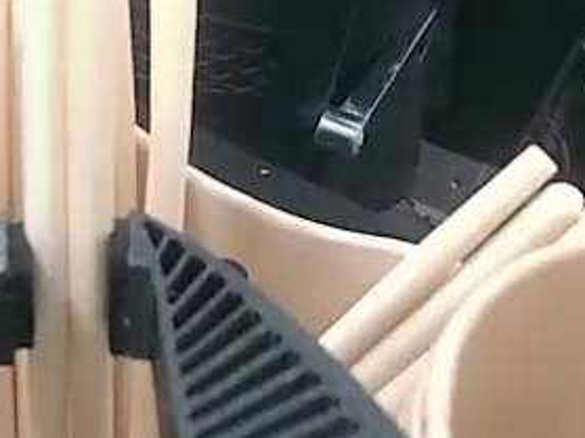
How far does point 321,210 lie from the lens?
0.386 metres

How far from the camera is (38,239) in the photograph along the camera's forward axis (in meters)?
0.126

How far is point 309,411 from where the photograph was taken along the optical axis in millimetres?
98

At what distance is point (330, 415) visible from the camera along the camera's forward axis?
0.098 meters
